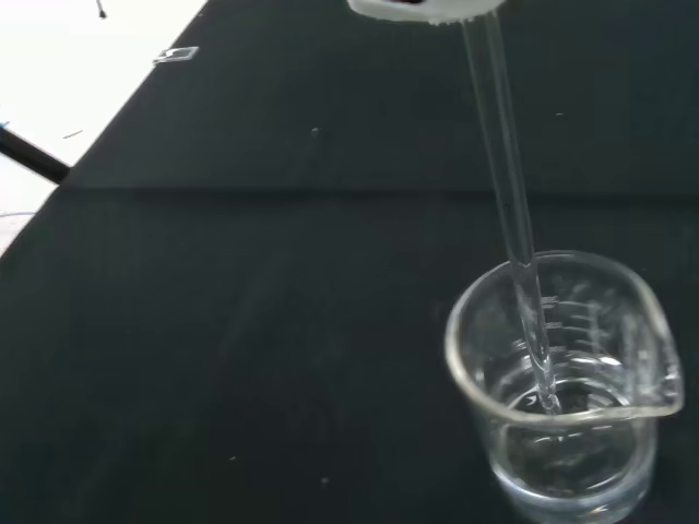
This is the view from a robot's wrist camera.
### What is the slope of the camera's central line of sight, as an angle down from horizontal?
45 deg.

